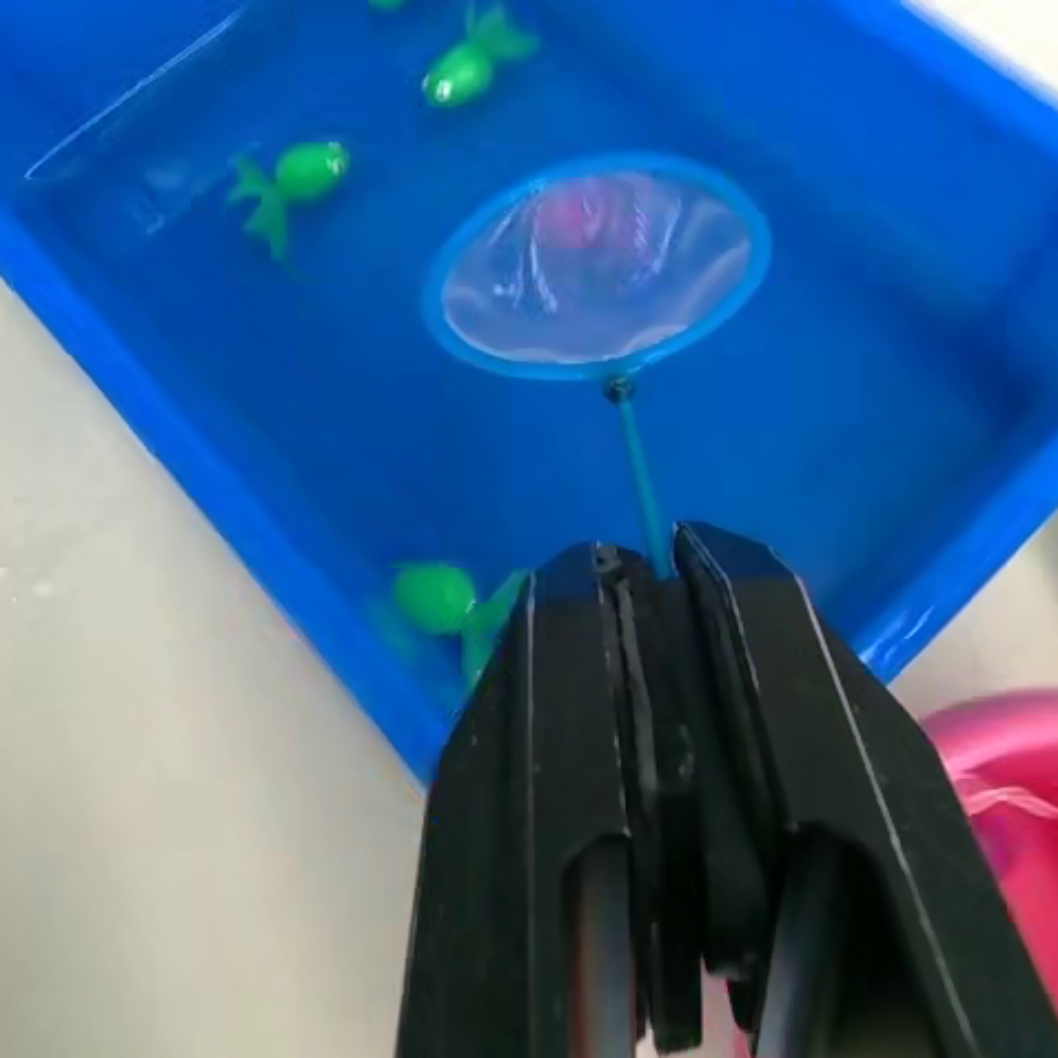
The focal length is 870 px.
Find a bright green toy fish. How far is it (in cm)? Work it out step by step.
Location: (311, 171)
Edges: (244, 231), (307, 145)
Span in the image = sqrt((307 - 244)^2 + (231 - 145)^2) = 107 px
Real span: about 3.4 cm
Distance from the camera = focal length * real span / span in the image = 870 * 3.4 / 107 = 27.6 cm
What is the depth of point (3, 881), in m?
0.244
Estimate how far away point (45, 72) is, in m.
0.263
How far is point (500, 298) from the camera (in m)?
0.218
